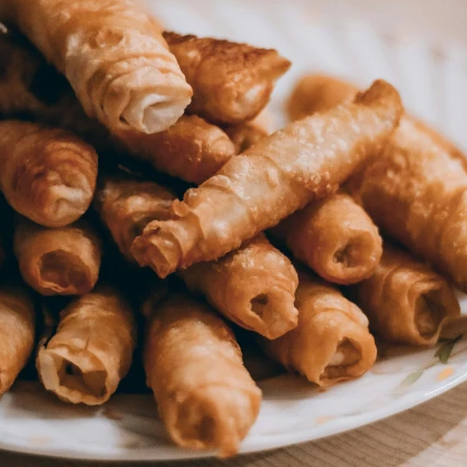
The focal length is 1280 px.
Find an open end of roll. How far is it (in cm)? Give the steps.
Pixel: (213, 421)
Edge pixels: (170, 431), (251, 411)
Apparent size = √((251 - 170)² + (431 - 411)²) = 83 px
True size ≈ 2.3 cm
Depth = focal length × true size / apparent size = 1280 × 2.3 / 83 = 35.5 cm
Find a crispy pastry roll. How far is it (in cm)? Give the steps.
Pixel: (271, 183)
Edge pixels: (141, 264), (399, 101)
Apparent size = √((399 - 141)² + (264 - 101)²) = 305 px
True size ≈ 9.3 cm
Depth = focal length × true size / apparent size = 1280 × 9.3 / 305 = 39.0 cm
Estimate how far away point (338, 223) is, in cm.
39.6
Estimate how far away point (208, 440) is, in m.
0.356
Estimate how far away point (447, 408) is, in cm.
41.1
